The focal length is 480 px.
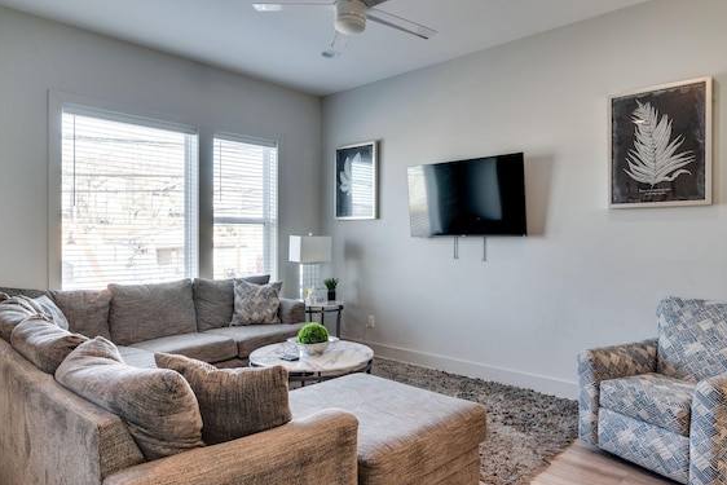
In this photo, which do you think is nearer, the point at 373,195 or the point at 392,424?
the point at 392,424

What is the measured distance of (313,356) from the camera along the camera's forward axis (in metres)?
3.04

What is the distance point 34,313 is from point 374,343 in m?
3.24

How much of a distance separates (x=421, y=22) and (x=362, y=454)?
3.15m

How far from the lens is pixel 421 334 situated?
4710mm

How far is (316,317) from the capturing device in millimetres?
5281

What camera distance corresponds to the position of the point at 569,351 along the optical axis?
3.71 metres

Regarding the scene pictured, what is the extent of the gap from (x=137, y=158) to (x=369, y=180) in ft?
7.30

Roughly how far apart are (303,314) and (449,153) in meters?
2.03

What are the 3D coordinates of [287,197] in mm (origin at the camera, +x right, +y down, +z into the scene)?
(-842, -502, 5382)

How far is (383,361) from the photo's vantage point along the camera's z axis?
484cm

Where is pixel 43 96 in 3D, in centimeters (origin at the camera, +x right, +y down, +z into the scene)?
(-241, -110, 366)

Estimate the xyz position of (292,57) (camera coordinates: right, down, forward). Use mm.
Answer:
(-642, -1684, 4437)

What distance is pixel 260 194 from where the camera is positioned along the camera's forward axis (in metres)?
5.16

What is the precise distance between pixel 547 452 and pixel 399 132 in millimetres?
3237

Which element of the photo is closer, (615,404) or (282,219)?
(615,404)

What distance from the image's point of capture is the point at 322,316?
16.0 ft

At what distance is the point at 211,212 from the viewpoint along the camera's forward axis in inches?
184

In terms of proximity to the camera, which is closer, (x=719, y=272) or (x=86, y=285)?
(x=719, y=272)

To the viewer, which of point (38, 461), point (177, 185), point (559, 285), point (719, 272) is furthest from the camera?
point (177, 185)

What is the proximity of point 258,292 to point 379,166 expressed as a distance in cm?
183

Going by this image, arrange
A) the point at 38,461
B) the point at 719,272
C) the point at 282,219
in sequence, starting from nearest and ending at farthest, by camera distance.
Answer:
the point at 38,461 → the point at 719,272 → the point at 282,219

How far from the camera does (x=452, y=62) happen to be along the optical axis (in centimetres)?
448
